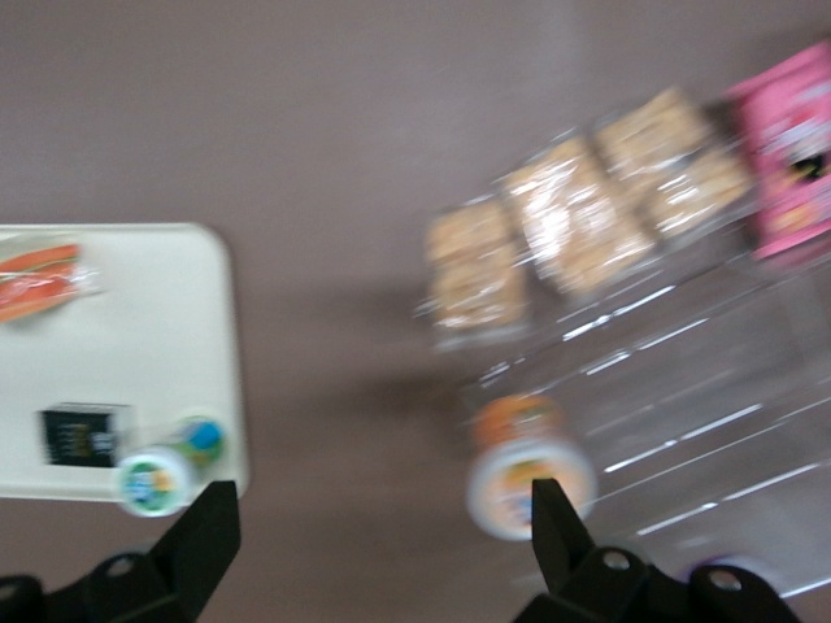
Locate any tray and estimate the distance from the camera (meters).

(x=156, y=352), 0.458 m

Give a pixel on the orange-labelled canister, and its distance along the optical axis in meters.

(x=525, y=467), 0.264 m

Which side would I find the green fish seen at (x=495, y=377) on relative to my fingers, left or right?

I can't find the green fish in this picture.

